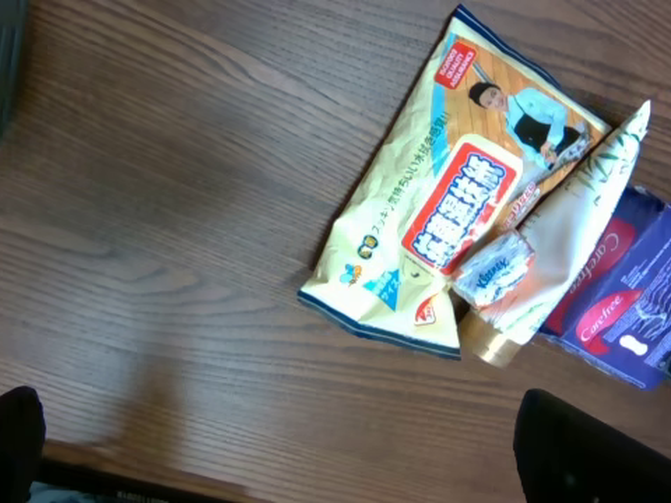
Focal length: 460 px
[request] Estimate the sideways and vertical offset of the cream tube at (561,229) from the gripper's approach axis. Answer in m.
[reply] Right: 0.212m, then down: 0.059m
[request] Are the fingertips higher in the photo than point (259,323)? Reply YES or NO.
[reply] NO
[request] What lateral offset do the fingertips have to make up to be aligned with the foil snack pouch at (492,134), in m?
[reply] Right: 0.156m
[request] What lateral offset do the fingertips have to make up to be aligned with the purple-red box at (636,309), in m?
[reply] Right: 0.285m
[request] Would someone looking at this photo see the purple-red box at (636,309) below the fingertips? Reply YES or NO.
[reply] NO
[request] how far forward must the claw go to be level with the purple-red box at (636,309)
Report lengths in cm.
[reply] 22.7cm
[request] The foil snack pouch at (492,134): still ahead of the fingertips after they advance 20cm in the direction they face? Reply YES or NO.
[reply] YES
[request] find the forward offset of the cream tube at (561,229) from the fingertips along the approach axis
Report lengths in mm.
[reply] 236mm
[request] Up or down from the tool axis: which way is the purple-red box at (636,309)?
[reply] Down
